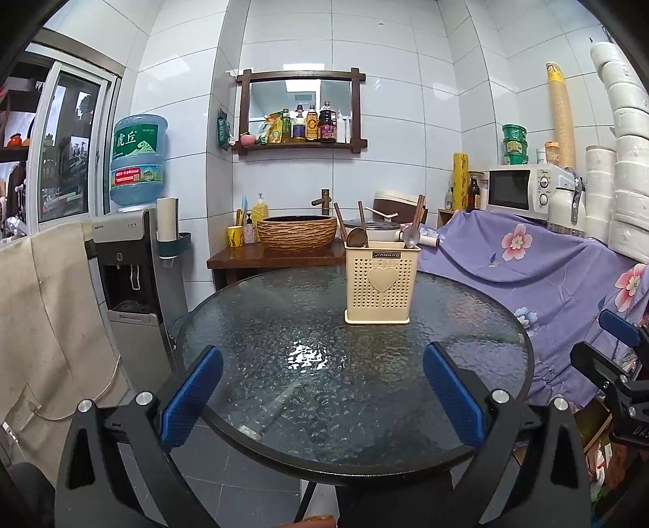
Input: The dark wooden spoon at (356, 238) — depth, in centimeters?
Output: 48.6
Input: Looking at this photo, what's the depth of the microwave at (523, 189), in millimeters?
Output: 813
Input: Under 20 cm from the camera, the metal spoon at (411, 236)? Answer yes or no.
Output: No
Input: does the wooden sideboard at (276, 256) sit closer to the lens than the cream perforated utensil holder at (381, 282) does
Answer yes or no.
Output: No
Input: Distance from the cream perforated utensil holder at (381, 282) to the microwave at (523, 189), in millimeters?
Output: 963
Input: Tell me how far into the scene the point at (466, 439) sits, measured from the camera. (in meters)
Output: 0.063
